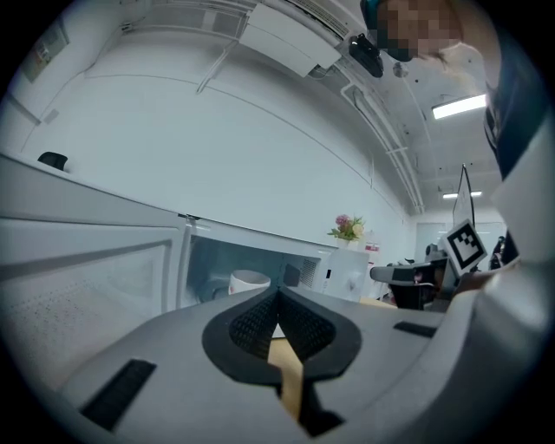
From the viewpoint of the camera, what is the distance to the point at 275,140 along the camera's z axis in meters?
1.106

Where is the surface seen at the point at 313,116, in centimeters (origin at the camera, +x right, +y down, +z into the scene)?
(46.6, -134.4, 137.2)

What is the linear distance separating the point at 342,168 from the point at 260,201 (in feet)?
4.130

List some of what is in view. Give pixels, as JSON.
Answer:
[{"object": "white cup", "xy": [249, 280]}]

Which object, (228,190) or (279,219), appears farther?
(279,219)

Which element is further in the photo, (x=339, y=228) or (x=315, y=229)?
(x=315, y=229)

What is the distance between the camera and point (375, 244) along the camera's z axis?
1537mm

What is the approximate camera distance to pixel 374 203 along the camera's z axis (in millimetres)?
1985

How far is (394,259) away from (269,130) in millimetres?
3920

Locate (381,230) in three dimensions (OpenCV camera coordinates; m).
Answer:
(2.035, 0.164, 2.136)

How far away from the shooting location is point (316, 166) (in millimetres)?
1336

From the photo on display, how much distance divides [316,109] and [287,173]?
46.84 inches

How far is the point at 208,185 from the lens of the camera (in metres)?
0.848

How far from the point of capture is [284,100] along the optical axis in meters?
1.173

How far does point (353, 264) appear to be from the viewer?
0.935ft

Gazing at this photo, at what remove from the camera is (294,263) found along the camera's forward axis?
1.361 ft

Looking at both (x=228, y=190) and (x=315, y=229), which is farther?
(x=315, y=229)

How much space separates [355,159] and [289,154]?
4.347 feet
